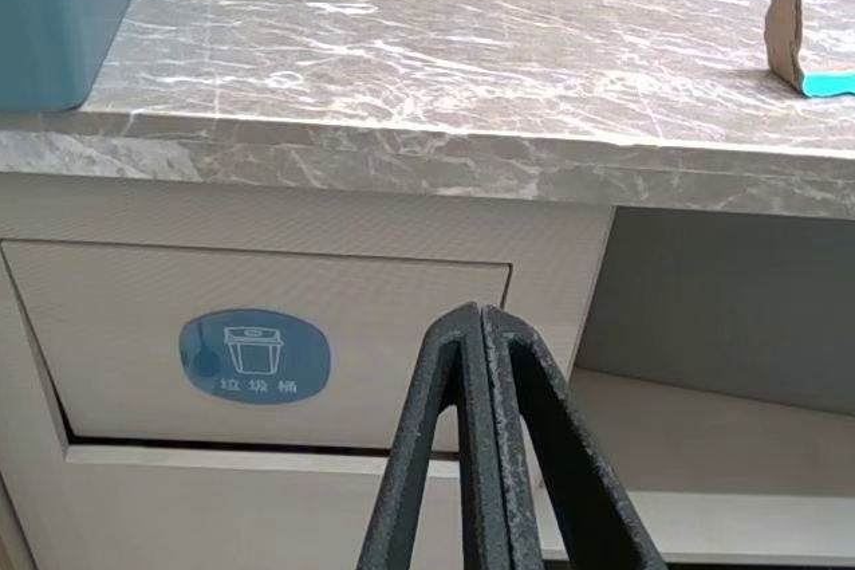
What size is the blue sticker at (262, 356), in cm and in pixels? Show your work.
True size: about 10.2 cm
Edge pixels: (181, 356), (330, 356)
Apparent size = 330 - 181 = 149 px
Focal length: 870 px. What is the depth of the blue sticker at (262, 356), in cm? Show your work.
Distance from the camera = focal length * true size / apparent size = 870 * 10.2 / 149 = 59.6 cm
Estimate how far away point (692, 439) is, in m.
0.86
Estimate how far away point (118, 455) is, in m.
0.67
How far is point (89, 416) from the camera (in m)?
0.65
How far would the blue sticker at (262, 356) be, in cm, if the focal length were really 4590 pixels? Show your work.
Distance from the camera = focal length * true size / apparent size = 4590 * 10.2 / 149 = 314.2 cm
